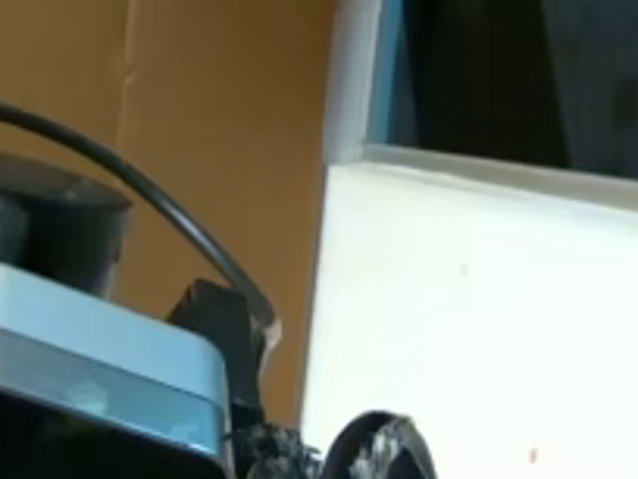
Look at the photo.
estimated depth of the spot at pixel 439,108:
1036 mm
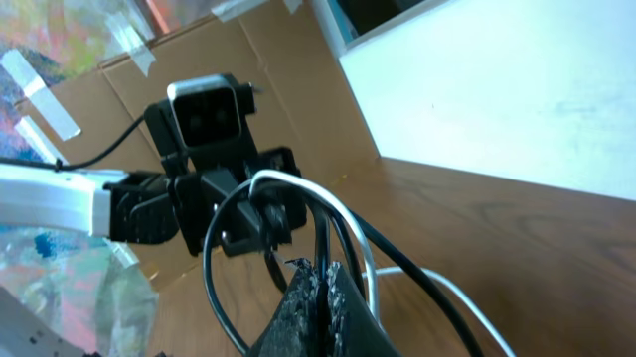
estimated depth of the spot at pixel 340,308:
68 mm
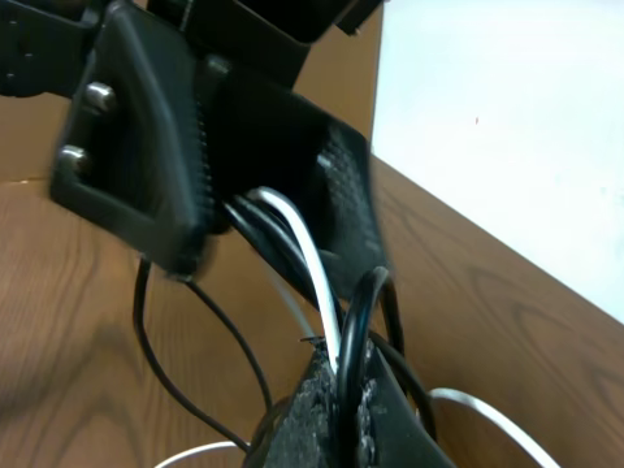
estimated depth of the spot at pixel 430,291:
538 mm
